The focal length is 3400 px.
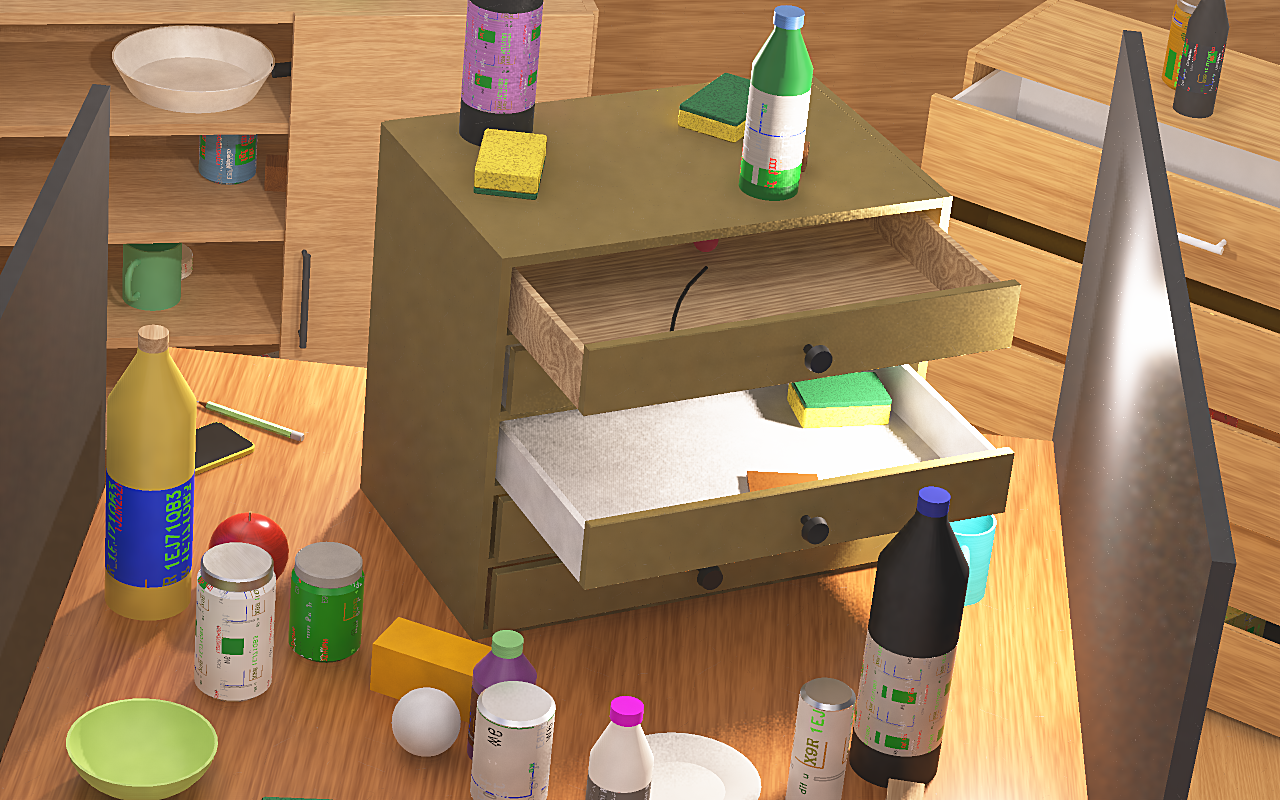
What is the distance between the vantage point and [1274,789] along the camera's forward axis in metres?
4.993

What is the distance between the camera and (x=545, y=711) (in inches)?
125.73

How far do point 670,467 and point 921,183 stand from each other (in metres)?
0.391

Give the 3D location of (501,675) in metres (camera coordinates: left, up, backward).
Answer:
(0.132, -0.263, -3.248)

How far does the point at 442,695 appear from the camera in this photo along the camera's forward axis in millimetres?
3282

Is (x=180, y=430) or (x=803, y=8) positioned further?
(x=803, y=8)

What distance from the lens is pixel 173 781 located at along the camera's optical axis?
3159mm

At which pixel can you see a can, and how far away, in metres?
(512, 742), 3.183 metres

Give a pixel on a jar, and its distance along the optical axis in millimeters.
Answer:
(326, 602), 3381 millimeters

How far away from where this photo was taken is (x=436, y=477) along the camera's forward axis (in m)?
3.508

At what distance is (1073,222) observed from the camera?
196.43 inches

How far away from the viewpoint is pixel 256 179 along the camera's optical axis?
5.203 metres

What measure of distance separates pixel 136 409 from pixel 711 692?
2.107 ft

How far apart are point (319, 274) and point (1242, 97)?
1.407 meters

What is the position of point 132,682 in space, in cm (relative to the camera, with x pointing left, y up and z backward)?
(50.2, -27.9, -336.5)

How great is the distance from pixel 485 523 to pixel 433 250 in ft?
0.917

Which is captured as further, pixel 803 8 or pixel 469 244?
pixel 803 8

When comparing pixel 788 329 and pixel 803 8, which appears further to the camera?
pixel 803 8

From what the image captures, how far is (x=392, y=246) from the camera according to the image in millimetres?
3526
